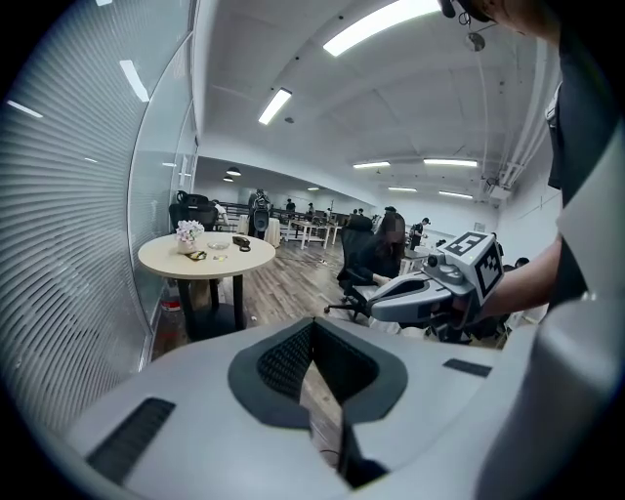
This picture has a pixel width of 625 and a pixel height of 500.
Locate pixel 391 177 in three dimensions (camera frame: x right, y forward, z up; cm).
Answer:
(313.2, 511.8, 274.5)

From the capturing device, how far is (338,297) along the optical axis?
197.5 centimetres

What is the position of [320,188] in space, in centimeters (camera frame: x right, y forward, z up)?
(32.7, 514.6, 209.5)

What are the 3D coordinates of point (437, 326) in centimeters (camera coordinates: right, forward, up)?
(16.8, 14.9, -10.8)

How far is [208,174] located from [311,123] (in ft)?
10.56

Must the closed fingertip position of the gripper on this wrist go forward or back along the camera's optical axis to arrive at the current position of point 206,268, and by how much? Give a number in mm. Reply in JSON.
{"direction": "forward", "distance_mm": 528}

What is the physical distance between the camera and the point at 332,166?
193.08 inches

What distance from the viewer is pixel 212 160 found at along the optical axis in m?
3.41

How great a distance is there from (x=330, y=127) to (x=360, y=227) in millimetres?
3530

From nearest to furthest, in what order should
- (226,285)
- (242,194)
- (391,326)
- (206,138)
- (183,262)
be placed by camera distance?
(183,262), (391,326), (226,285), (206,138), (242,194)

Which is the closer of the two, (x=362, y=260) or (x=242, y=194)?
(x=362, y=260)

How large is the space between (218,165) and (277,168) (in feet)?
5.86

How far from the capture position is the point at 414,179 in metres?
4.75

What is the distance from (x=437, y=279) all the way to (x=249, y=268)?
76.9cm

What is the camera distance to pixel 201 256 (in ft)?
2.32

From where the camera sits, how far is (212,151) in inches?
118.00

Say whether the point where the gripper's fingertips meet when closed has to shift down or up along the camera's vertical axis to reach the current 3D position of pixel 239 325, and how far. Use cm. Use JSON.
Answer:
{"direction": "down", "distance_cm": 63.6}

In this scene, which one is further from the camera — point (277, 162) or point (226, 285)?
point (277, 162)

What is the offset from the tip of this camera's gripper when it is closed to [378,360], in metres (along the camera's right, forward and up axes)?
(0.020, -0.060, 0.005)

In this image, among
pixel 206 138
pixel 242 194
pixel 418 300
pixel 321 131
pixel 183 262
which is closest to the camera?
pixel 418 300

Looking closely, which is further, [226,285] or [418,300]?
[226,285]

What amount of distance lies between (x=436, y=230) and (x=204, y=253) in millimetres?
6152

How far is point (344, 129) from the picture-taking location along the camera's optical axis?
3.34 m

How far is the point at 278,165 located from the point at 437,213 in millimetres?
5637

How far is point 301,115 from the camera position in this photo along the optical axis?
301.4 cm

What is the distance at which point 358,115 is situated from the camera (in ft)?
8.81

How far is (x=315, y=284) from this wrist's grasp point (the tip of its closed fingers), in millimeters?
2213
